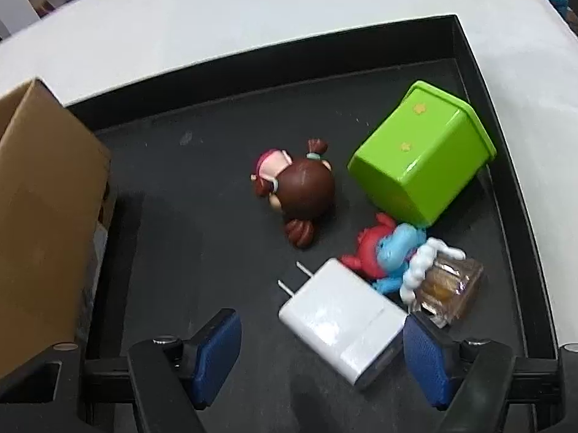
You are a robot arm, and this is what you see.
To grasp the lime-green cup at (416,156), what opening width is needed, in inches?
2.5
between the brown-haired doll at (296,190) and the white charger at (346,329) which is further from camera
brown-haired doll
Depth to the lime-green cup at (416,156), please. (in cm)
18.6
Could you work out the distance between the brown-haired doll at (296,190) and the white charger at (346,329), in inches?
2.9
